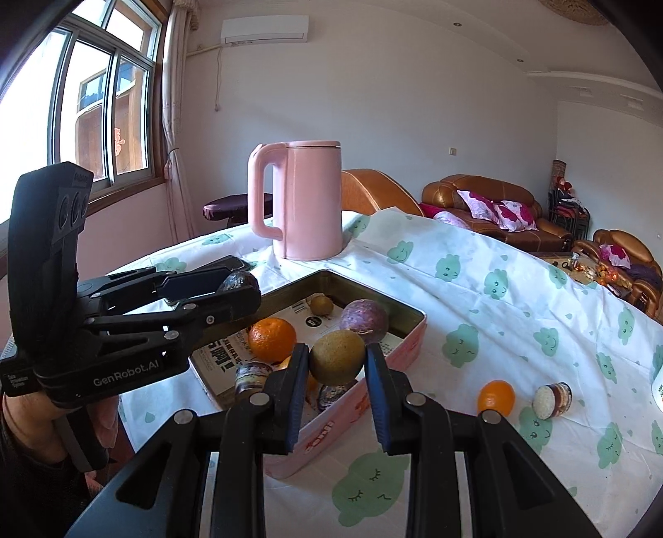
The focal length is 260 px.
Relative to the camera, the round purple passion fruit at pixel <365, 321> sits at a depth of 23.8 centimeters.
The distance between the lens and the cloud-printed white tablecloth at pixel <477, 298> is 34.8 centimeters.
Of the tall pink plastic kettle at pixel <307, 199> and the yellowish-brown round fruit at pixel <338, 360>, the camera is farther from the tall pink plastic kettle.
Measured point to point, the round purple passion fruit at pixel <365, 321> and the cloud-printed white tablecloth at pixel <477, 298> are 22.0 centimeters apart.
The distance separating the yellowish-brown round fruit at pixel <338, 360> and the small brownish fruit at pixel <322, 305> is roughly 19.1 centimeters.
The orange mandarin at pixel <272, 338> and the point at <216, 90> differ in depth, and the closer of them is the orange mandarin at pixel <272, 338>.
